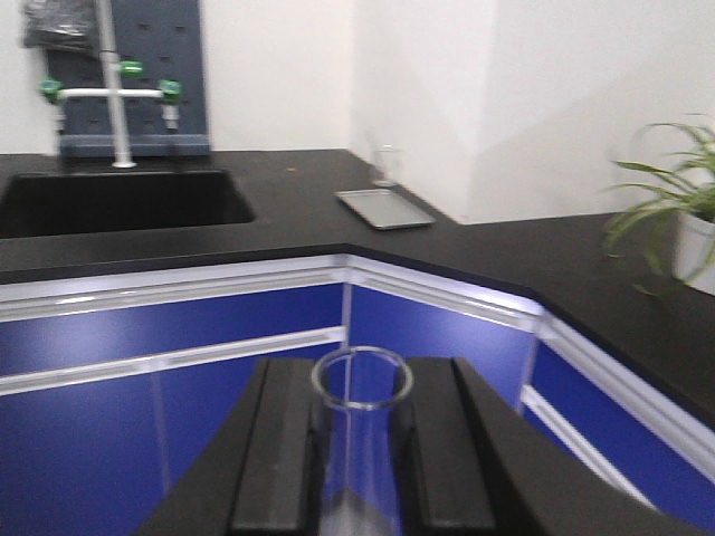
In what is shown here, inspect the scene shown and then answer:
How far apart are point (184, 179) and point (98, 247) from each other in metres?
0.493

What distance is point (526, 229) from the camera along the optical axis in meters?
1.217

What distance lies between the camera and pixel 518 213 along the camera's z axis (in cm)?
125.7

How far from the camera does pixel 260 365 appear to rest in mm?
113

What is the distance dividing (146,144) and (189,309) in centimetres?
63.7

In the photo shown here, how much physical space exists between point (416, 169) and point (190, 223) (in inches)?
24.25

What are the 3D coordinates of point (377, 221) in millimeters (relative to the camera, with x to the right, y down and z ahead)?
(46, -58, 1175)

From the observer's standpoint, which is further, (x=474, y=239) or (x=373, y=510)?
(x=474, y=239)

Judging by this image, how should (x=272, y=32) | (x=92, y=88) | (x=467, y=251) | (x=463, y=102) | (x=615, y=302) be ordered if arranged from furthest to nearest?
(x=272, y=32) → (x=92, y=88) → (x=463, y=102) → (x=467, y=251) → (x=615, y=302)

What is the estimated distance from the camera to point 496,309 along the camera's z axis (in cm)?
102.3

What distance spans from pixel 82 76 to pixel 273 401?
1.558 meters

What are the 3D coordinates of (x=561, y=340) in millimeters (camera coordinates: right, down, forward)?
(353, 157, 950)

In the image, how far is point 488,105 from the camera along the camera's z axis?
111.6 centimetres

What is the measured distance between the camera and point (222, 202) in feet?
4.844

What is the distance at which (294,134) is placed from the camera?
1723mm

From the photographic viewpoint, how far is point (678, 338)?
82.8 centimetres

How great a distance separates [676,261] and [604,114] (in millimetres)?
386

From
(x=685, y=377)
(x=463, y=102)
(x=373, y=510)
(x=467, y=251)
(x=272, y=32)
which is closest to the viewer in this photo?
(x=373, y=510)

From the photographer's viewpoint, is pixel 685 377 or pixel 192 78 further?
pixel 192 78

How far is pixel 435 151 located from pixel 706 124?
27.16 inches

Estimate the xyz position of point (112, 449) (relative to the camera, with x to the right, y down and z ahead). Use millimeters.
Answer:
(-476, 394, 1089)

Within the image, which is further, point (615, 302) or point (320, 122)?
point (320, 122)

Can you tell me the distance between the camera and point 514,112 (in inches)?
45.13
